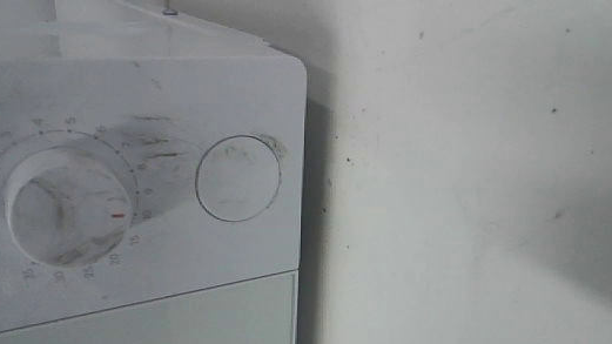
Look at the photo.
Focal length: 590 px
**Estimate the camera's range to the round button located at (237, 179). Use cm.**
roughly 23.3 centimeters

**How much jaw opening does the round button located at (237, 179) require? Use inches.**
roughly 1.4 inches

